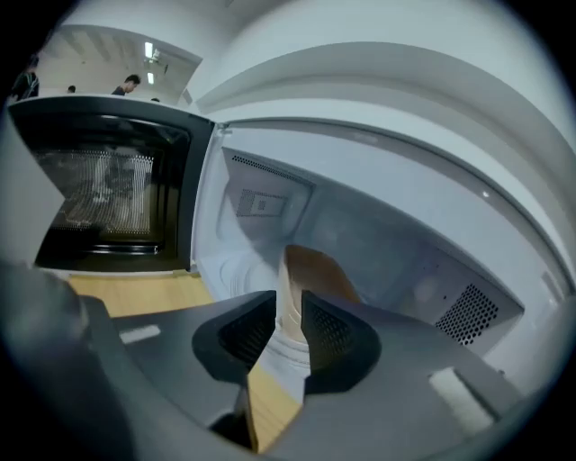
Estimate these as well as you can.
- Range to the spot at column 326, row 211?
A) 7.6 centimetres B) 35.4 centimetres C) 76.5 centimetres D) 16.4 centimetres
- B
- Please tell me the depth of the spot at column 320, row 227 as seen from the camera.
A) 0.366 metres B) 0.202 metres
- A
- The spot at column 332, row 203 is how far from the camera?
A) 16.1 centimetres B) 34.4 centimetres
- B
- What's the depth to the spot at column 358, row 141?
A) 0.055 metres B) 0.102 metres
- A
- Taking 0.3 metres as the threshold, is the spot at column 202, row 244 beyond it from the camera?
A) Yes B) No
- B
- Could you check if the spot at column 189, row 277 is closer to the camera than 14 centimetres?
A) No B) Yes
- A
